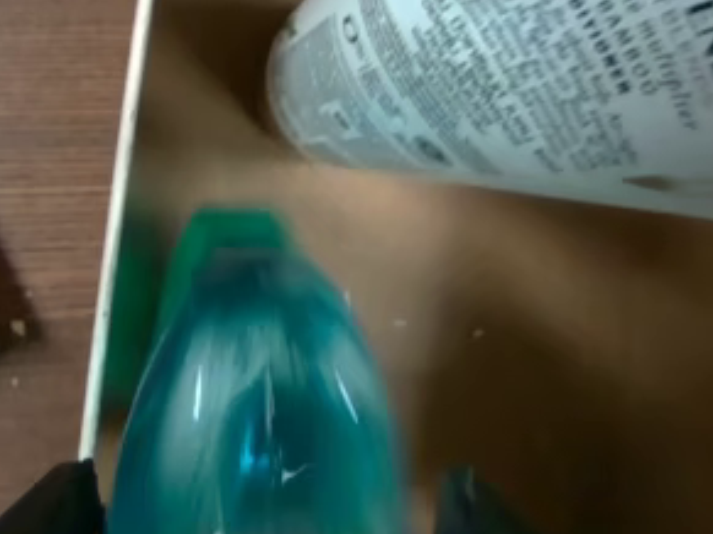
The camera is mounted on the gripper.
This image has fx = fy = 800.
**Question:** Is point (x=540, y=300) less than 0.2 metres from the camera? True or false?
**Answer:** false

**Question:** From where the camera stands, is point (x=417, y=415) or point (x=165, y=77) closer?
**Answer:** point (x=165, y=77)

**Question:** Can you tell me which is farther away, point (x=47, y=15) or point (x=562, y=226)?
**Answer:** point (x=562, y=226)

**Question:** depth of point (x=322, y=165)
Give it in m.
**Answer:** 0.248 metres

